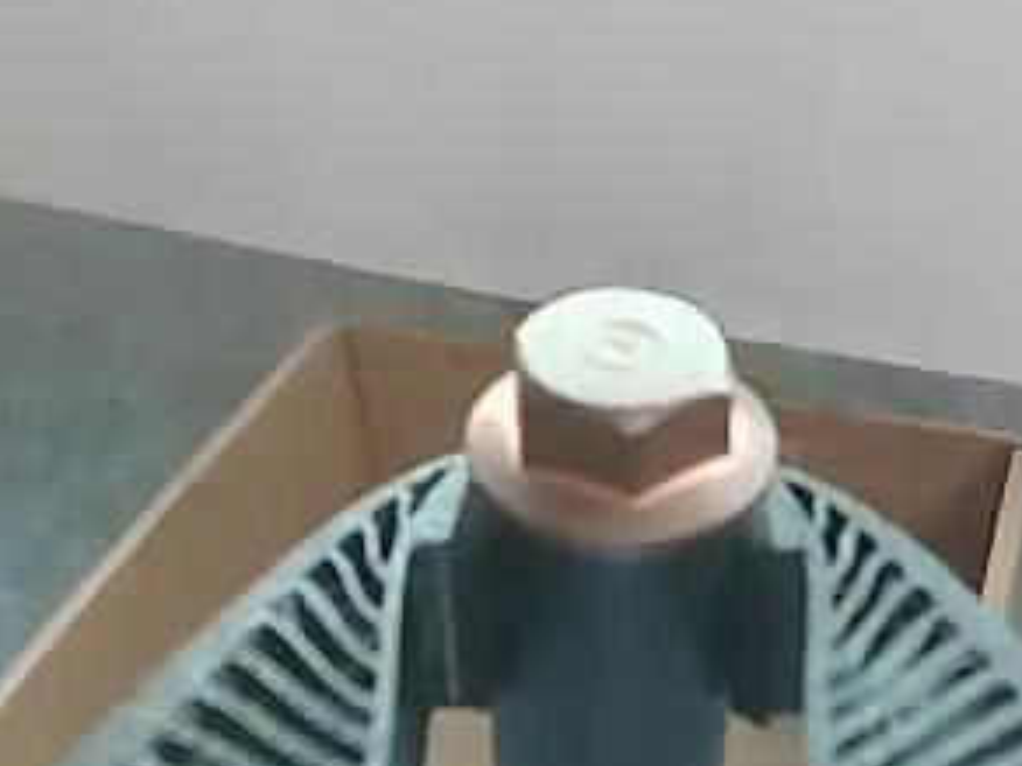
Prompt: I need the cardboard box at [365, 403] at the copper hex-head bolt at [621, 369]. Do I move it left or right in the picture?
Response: right

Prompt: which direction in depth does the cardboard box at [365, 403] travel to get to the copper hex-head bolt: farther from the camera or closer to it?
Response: closer

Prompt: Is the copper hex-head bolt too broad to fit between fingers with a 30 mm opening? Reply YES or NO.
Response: NO

